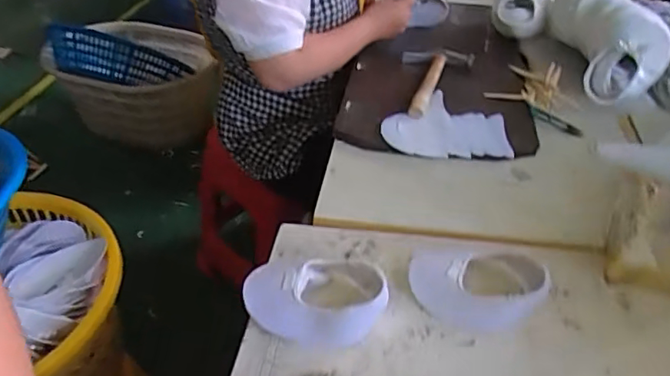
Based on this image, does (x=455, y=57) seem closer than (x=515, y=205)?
No

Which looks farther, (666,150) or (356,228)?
(356,228)

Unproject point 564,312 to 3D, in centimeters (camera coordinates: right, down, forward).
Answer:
(27.6, 15.0, 61.5)

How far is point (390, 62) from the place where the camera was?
1076 mm

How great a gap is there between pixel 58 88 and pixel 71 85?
0.208 m

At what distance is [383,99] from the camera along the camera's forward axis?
98.5 centimetres

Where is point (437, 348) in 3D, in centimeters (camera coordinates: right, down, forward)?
(11.7, 18.2, 59.1)

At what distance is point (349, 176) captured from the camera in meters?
0.836

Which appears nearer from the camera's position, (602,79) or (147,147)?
(602,79)

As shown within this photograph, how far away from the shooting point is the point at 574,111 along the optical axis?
2.984ft

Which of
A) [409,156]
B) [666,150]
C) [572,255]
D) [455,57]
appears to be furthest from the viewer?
[455,57]

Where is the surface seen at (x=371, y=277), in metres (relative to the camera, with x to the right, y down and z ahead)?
(0.044, 0.105, 0.620)

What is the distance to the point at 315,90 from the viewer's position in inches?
42.56

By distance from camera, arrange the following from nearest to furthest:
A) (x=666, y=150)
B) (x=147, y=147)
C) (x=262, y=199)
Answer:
(x=666, y=150)
(x=262, y=199)
(x=147, y=147)

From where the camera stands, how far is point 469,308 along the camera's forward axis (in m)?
0.604

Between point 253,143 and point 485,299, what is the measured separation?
662mm

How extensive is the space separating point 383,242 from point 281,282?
16.4 centimetres

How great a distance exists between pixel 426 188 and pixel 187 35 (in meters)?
1.606

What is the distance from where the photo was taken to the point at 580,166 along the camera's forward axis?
80.8cm

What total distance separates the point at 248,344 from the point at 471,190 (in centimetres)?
39.5

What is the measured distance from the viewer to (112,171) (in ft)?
6.676

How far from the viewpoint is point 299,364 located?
58.4cm

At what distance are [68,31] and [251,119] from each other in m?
1.028
